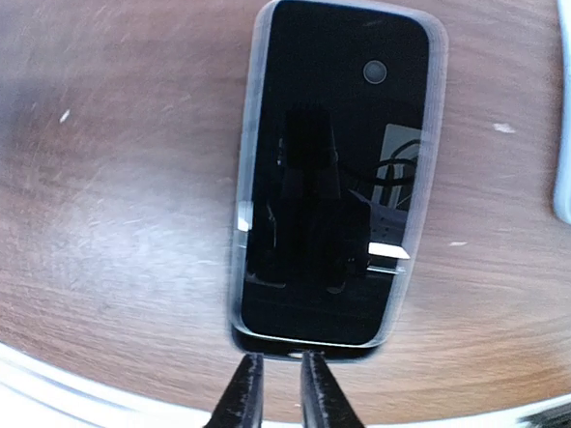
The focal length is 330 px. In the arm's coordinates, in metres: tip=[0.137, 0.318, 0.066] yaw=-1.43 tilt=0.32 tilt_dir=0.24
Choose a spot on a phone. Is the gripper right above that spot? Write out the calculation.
Phone: at (343, 109)
Where the gripper would land: (285, 300)
Error right in the picture ≈ 0.027 m
Error up in the picture ≈ 0.085 m
Picture right, in the arm's axes = (cos(yaw), sin(yaw)) = (cos(-1.43), sin(-1.43)) = (0.140, -0.990)
Picture up, in the arm's axes = (-sin(yaw), cos(yaw)) = (0.990, 0.140)
Move = error right · picture right + error up · picture up = 0.027 · (0.140, -0.990) + 0.085 · (0.990, 0.140) = (0.088, -0.015) m
Target = tip + move = (0.137, 0.318) + (0.088, -0.015) = (0.225, 0.303) m
Length of the move = √(0.088² + (-0.015)²) = 0.089 m
Lined up (within 0.02 m)? 0.089 ≥ 0.02, so no
